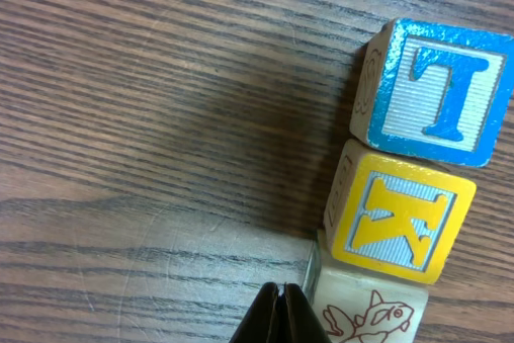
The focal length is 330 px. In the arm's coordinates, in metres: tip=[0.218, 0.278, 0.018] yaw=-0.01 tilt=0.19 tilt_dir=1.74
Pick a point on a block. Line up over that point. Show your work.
Block: pixel (440, 71)
Where the gripper would land: (282, 258)
Error right in the image ≈ 0.037 m
Error up in the image ≈ 0.062 m
Image right, in the arm's axes = (cos(yaw), sin(yaw)) = (cos(-0.01), sin(-0.01)) = (1.000, -0.010)
Image up, in the arm's axes = (-sin(yaw), cos(yaw)) = (0.010, 1.000)
Move = error right · image right + error up · image up = 0.037 · (1.000, -0.010) + 0.062 · (0.010, 1.000) = (0.038, 0.062) m
New position = tip + move = (0.218, 0.278) + (0.038, 0.062) = (0.256, 0.340) m
Distance to move = √(0.038² + 0.062²) = 0.073 m
Lined up before the move (within 0.02 m)? 0.073 ≥ 0.02, so no
